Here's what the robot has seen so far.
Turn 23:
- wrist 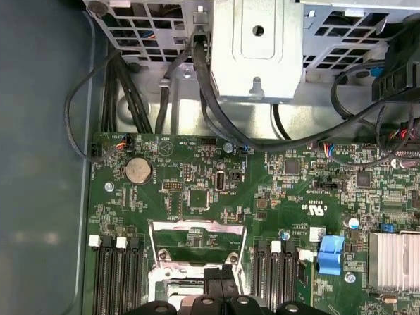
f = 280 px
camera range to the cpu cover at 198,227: 221 mm
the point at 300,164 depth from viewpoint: 227 mm
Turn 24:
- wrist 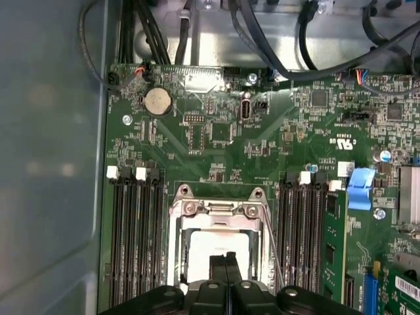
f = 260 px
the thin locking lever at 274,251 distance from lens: 194 mm
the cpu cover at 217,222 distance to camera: 190 mm
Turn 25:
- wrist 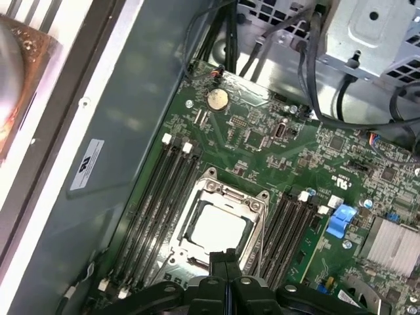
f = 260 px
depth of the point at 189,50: 242 mm
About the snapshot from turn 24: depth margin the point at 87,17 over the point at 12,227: 55 mm
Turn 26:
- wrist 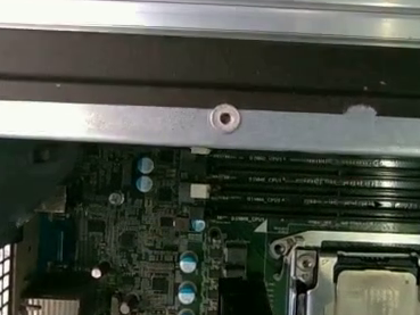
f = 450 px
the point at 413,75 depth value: 74 mm
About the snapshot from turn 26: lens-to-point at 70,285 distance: 212 mm
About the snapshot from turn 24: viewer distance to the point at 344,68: 189 mm
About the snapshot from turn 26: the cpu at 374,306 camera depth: 221 mm
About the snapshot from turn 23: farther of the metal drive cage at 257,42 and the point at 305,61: The point at 305,61
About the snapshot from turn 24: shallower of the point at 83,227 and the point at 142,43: The point at 83,227
